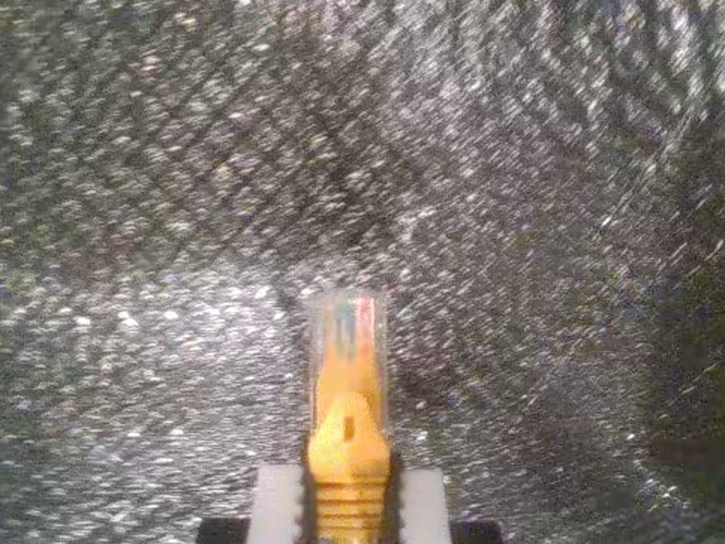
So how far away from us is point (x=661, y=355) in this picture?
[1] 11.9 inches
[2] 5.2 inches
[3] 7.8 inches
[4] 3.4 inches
1
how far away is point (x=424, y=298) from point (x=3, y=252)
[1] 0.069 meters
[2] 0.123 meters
2
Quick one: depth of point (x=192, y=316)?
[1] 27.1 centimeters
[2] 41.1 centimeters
1
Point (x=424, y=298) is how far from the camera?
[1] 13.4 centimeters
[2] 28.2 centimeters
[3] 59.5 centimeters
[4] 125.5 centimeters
2
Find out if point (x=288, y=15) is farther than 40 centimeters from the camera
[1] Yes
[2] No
2
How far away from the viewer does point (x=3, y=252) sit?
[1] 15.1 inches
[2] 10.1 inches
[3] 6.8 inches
2
